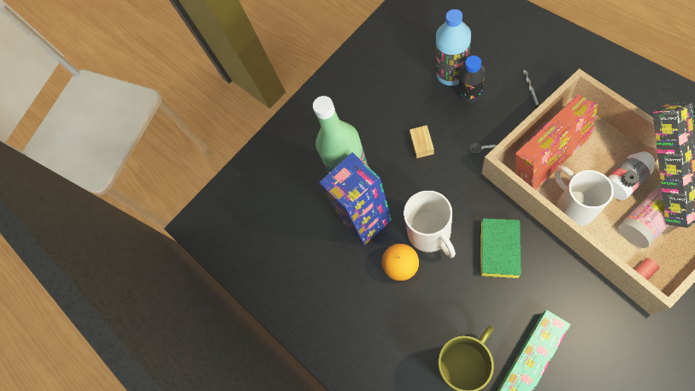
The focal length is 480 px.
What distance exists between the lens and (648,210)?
0.819 meters

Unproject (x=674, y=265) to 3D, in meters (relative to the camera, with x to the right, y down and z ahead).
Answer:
(0.568, 0.122, 0.829)

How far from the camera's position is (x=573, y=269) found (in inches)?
33.79

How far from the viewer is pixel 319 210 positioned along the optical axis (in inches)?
38.89

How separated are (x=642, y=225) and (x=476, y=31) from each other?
54.5 cm

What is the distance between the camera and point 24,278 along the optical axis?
214.3cm

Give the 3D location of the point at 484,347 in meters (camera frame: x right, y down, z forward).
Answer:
(0.213, 0.237, 0.743)

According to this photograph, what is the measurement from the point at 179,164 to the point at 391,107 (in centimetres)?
146.2

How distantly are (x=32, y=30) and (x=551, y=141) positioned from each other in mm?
1748

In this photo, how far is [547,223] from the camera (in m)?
0.877

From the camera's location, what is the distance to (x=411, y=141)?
101.0 cm

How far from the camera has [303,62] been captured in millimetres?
2326

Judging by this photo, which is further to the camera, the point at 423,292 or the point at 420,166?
the point at 420,166

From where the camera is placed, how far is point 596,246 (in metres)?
0.794

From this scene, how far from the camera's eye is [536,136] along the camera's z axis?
34.00 inches

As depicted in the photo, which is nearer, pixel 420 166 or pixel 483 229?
pixel 483 229

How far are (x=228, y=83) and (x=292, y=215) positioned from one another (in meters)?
1.553

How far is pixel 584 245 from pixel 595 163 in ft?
0.623

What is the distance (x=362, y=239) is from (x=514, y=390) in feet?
1.186

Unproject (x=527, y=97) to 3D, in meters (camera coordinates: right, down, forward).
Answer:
(0.376, -0.203, 1.001)
